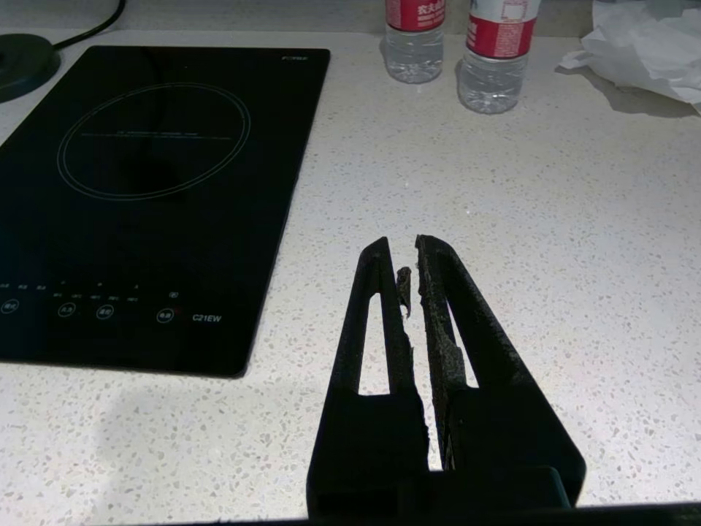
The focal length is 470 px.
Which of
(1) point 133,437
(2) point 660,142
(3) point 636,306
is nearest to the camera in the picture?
(1) point 133,437

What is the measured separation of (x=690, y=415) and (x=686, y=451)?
0.024 metres

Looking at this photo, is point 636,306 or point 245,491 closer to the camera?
point 245,491

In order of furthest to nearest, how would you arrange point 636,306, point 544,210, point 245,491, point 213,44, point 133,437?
1. point 213,44
2. point 544,210
3. point 636,306
4. point 133,437
5. point 245,491

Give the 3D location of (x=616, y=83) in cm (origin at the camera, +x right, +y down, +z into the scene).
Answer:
(28.2, -19.0, 48.1)

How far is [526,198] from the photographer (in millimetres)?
398

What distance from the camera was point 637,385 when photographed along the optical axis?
292 millimetres

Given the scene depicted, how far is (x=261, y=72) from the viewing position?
1.761ft

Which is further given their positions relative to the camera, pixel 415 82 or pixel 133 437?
pixel 415 82

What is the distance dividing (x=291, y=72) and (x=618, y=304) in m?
0.411

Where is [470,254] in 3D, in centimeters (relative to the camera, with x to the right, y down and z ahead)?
(9.5, -0.7, 36.5)

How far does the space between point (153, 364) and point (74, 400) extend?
5.3 centimetres

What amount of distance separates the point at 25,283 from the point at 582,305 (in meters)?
0.419

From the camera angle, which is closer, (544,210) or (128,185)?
(544,210)

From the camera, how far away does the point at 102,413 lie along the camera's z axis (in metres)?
0.307

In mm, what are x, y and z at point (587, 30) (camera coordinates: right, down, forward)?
(287, -282, 551)

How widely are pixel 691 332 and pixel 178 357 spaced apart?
35.3 centimetres

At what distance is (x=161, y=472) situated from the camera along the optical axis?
0.282m

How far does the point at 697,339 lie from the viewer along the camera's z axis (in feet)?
1.009

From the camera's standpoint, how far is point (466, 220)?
387 millimetres

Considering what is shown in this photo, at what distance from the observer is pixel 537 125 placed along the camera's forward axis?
45.7 cm

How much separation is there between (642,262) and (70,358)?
0.422 metres

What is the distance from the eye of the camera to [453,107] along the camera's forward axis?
483mm
